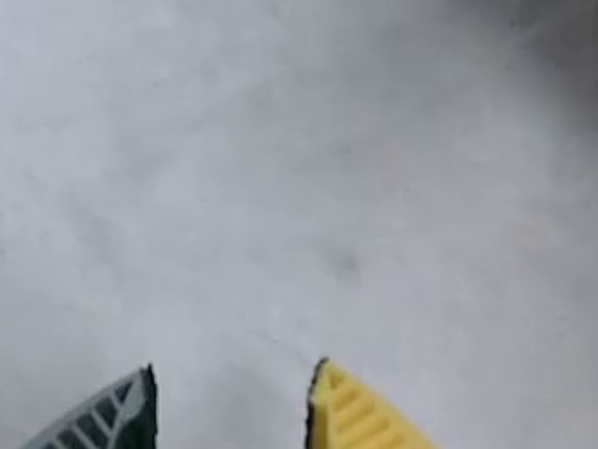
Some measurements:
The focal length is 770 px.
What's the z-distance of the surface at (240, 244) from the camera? 7.7in
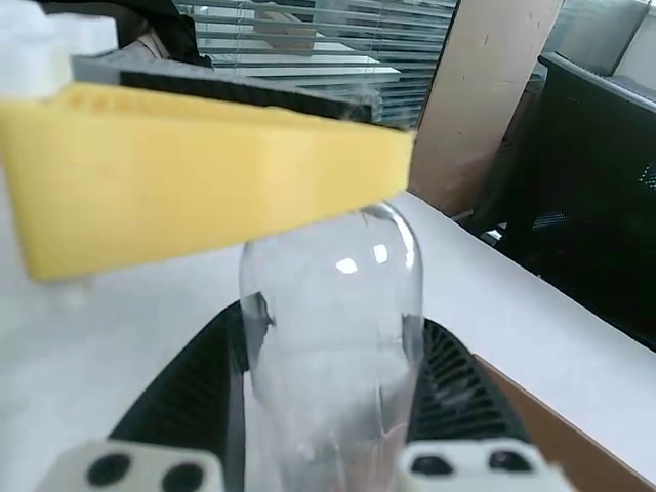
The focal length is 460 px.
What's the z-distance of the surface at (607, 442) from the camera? 14.6in
